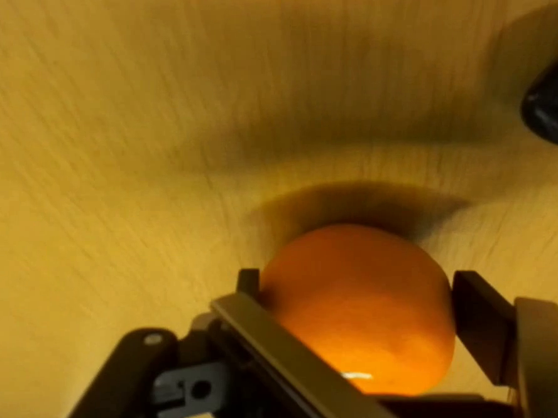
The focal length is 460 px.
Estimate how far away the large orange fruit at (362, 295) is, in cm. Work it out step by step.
Actual size ≈ 6.3 cm
Endpoints: (294, 240), (448, 366)
Apparent size = √((448 - 294)² + (366 - 240)²) = 199 px
Depth = focal length × actual size / apparent size = 460 × 6.3 / 199 = 14.6 cm
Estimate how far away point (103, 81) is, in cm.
12.8
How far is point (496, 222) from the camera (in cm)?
17.4
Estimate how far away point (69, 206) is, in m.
0.18
